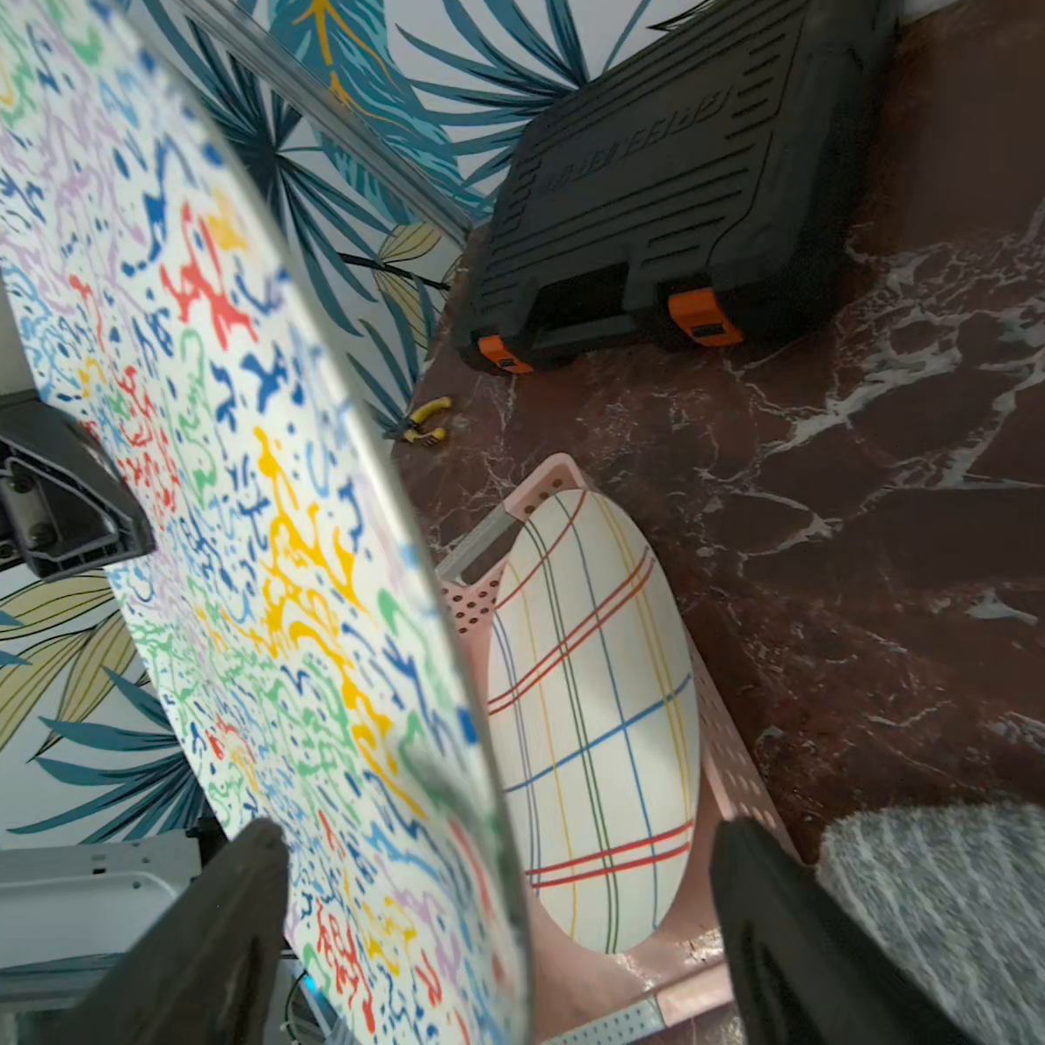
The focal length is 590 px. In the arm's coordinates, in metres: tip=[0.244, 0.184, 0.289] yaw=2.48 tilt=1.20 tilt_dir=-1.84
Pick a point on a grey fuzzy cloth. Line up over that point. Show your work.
Grey fuzzy cloth: at (983, 896)
Going straight down, the gripper lands at: (914, 897)
Error right in the picture ~ 0.023 m
Error up in the picture ~ -0.001 m
Picture right, in the arm's axes = (cos(yaw), sin(yaw)) = (cos(2.48), sin(2.48)) = (-0.789, 0.614)
Picture up, in the arm's axes = (-sin(yaw), cos(yaw)) = (-0.614, -0.789)
Move = error right * picture right + error up * picture up = 0.023 * (-0.789, 0.614) + (-0.001) * (-0.614, -0.789) = (-0.018, 0.015) m
New position = tip + move = (0.244, 0.184) + (-0.018, 0.015) = (0.226, 0.199) m
Length of the move = sqrt((-0.018)**2 + 0.015**2) = 0.023 m
Lined up to begin with (within 0.02 m)? 0.023 >= 0.02, so no
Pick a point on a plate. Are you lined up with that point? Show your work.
Plate: at (591, 662)
Going straight down, the gripper lands at: (914, 897)
Error right in the picture ~ -0.134 m
Error up in the picture ~ 0.117 m
Picture right, in the arm's axes = (cos(yaw), sin(yaw)) = (cos(2.48), sin(2.48)) = (-0.789, 0.614)
Picture up, in the arm's axes = (-sin(yaw), cos(yaw)) = (-0.614, -0.789)
Move = error right * picture right + error up * picture up = -0.134 * (-0.789, 0.614) + 0.117 * (-0.614, -0.789) = (0.034, -0.175) m
New position = tip + move = (0.244, 0.184) + (0.034, -0.175) = (0.278, 0.009) m
Length of the move = sqrt(0.034**2 + (-0.175)**2) = 0.178 m
Lined up (within 0.02 m)? 0.178 >= 0.02, so no
